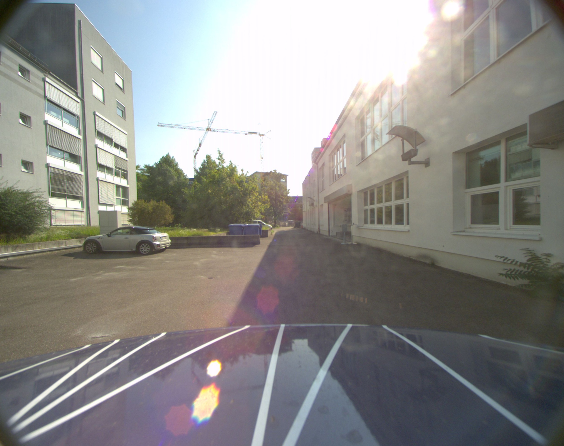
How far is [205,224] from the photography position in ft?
66.8

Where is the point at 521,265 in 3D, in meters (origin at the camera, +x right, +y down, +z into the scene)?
(4.49, 0.75, 3.72)

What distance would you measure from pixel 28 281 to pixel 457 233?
40.6ft

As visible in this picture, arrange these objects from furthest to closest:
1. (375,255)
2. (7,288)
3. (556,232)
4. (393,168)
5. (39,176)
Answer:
(39,176) → (375,255) → (393,168) → (7,288) → (556,232)

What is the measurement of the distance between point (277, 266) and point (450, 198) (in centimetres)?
544

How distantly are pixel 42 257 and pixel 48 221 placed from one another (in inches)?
71.3

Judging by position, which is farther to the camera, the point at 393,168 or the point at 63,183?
the point at 63,183

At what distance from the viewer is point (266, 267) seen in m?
7.15

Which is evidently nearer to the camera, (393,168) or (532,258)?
(532,258)

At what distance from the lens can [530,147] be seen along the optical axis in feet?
10.5

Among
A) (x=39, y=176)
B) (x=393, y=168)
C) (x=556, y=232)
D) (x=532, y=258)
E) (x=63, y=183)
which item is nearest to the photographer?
(x=556, y=232)

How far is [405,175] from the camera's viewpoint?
7164 mm

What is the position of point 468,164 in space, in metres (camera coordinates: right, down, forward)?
(4.79, -1.56, 5.12)

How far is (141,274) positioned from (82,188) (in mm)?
17077

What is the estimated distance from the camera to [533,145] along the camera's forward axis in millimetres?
3173

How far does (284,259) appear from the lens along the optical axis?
8436mm

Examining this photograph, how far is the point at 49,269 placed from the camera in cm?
723

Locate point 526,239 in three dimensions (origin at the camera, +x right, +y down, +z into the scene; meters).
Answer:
(4.79, 0.29, 3.89)

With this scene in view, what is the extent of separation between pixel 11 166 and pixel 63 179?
128 inches

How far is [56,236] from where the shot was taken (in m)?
9.93

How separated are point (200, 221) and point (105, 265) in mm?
12351

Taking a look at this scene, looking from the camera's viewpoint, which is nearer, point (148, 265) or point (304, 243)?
point (148, 265)

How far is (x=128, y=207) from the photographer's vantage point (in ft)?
75.3
